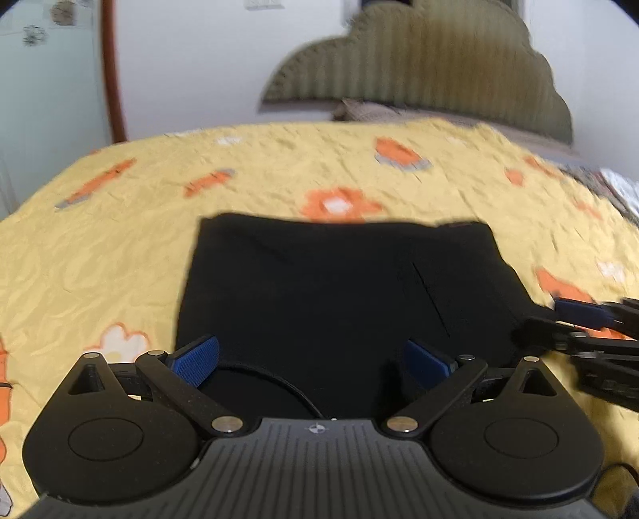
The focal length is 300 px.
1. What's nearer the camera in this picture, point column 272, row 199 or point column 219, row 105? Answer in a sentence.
Pretty sure it's point column 272, row 199.
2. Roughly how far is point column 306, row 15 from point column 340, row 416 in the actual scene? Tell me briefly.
approx 146.6 centimetres
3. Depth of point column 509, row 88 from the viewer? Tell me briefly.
Depth: 122.5 centimetres.
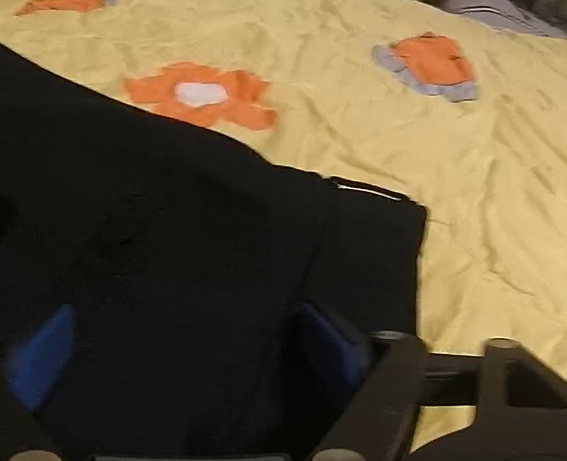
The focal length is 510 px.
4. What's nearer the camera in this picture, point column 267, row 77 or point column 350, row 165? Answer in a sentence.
Pretty sure it's point column 350, row 165.
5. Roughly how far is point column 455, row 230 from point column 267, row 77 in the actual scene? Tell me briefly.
approx 17.0 centimetres
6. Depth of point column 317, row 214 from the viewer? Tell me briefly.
Depth: 20.5 centimetres.
